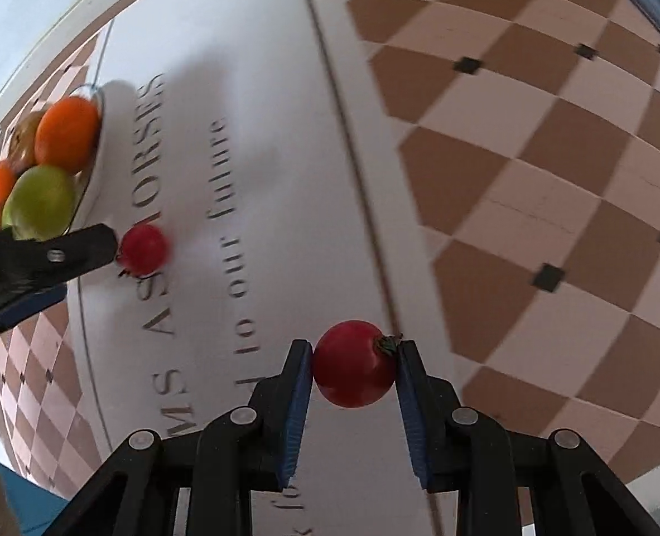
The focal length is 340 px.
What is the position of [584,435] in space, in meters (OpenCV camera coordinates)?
(0.127, 0.086, 0.123)

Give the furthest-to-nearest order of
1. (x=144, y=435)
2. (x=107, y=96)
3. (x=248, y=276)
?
(x=107, y=96) > (x=248, y=276) > (x=144, y=435)

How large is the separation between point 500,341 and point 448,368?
2.7 centimetres

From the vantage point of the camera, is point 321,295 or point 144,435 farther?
point 321,295

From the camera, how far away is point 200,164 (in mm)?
195

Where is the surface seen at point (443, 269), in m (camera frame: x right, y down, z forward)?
(0.052, 0.001, 0.152)

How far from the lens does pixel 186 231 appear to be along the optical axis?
0.19 m

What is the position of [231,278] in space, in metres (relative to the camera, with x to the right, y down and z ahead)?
(-0.053, 0.006, 0.181)

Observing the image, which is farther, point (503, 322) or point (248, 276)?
point (248, 276)

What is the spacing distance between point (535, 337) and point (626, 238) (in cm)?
7.3

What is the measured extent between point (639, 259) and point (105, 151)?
1.216 ft

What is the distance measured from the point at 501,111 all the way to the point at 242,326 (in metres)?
0.18

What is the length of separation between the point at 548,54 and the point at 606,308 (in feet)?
0.48

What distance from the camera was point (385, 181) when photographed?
16.3cm

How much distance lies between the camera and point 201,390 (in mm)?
181

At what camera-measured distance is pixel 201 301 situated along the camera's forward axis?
185 millimetres

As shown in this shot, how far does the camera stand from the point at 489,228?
148 millimetres

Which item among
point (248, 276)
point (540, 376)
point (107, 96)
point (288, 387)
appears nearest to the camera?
point (288, 387)

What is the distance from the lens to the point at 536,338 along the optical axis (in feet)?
0.45

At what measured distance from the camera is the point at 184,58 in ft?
0.70

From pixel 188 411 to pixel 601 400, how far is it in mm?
229

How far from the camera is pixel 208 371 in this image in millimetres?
181

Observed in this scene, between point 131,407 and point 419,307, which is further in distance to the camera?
point 131,407
